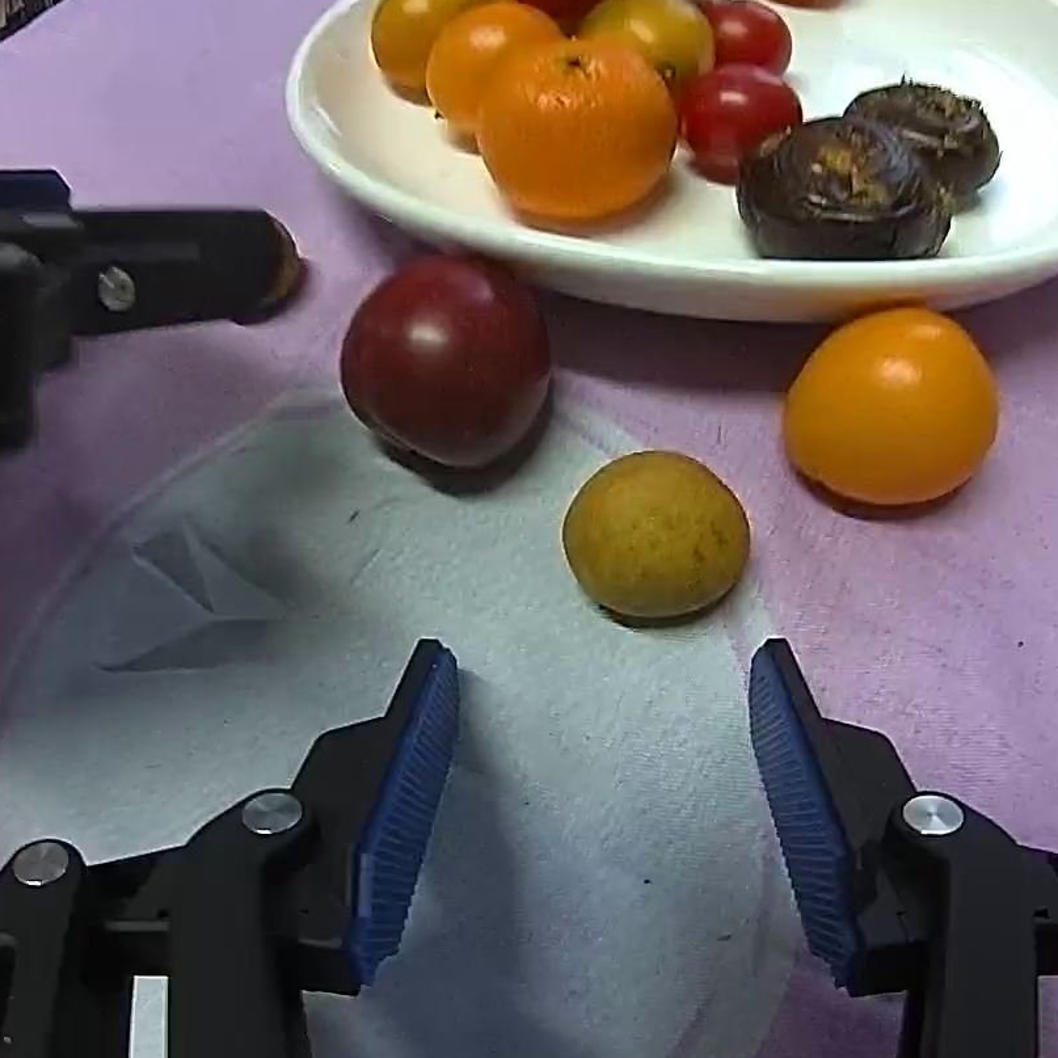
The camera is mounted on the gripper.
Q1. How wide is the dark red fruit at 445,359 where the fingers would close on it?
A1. 3.7 cm

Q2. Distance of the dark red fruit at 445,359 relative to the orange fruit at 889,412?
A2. 7.4 cm

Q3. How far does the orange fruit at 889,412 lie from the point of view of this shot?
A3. 12.8 cm

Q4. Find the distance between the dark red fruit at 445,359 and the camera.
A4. 13.1 cm

